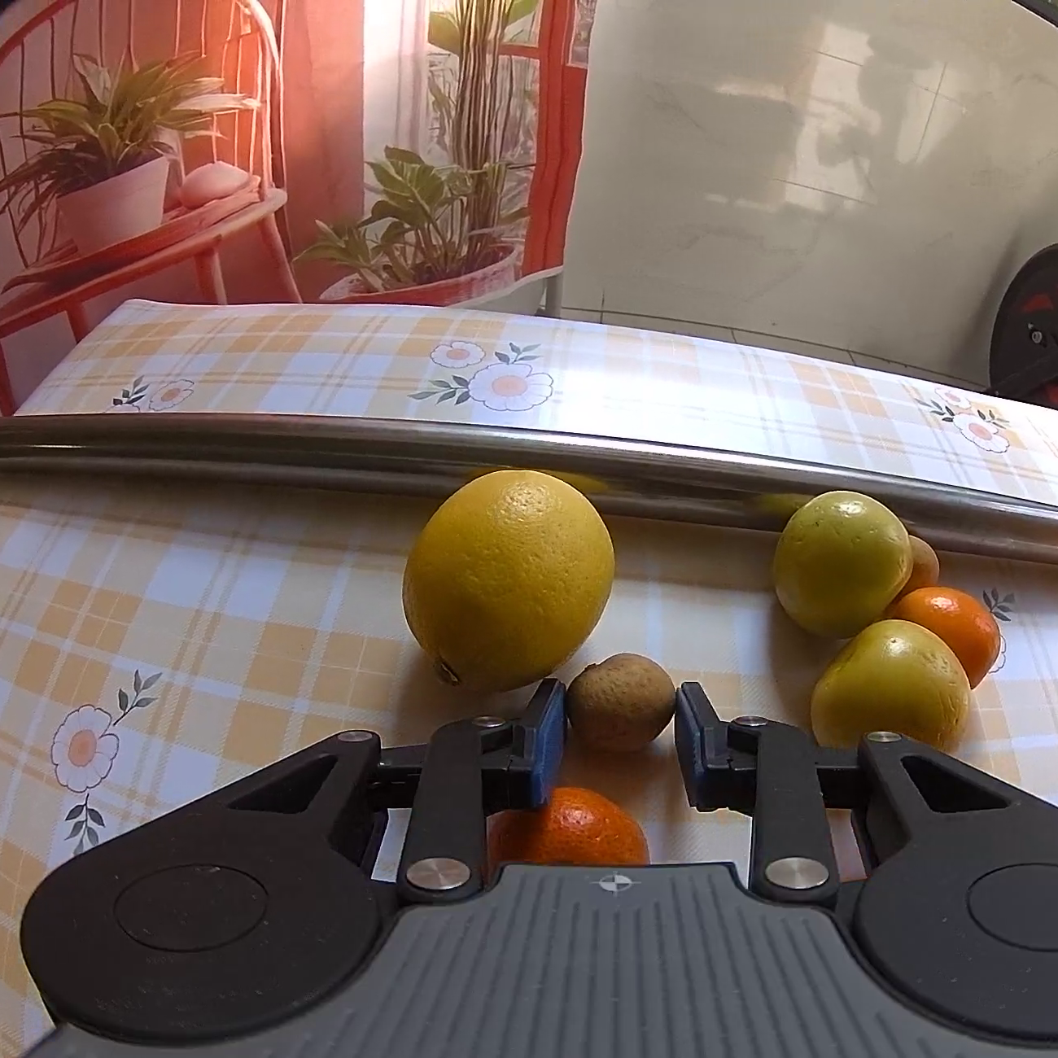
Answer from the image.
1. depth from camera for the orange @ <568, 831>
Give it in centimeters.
12.0 centimeters
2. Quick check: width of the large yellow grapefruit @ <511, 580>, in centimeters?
5.8 centimeters
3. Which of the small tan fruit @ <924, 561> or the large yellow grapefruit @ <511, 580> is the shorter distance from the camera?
the large yellow grapefruit
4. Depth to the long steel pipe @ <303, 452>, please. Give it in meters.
0.200 meters
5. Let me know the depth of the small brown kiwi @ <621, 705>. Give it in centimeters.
14.6 centimeters
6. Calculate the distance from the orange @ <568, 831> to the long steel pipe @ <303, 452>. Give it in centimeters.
16.3 centimeters
